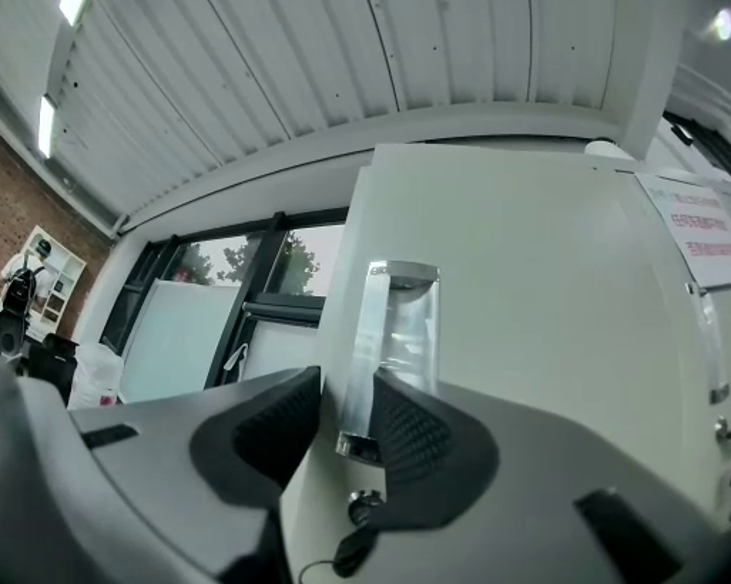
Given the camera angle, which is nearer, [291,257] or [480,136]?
[480,136]

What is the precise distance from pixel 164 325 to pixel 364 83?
91.62 inches

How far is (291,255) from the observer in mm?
1346

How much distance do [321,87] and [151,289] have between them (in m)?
2.56

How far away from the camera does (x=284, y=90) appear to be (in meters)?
0.87

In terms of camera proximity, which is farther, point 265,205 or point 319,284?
point 265,205

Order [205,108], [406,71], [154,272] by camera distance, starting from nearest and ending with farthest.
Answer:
[406,71] < [205,108] < [154,272]

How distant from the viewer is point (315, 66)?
754 millimetres

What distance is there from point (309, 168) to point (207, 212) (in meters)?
1.21

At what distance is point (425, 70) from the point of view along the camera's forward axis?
74.2 centimetres

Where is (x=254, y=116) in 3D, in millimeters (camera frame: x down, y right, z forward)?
(-1133, -713, 1019)

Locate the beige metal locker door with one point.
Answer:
[530,299]

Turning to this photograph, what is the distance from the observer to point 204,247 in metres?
1.75

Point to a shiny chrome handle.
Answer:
(391,342)

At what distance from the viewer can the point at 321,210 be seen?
55.30 inches

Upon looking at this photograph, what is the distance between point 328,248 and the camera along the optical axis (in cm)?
128.5

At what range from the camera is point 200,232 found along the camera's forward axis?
1.86 meters

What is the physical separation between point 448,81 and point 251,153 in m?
1.41

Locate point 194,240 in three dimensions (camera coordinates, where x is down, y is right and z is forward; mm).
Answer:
(-520, -1833, 1870)
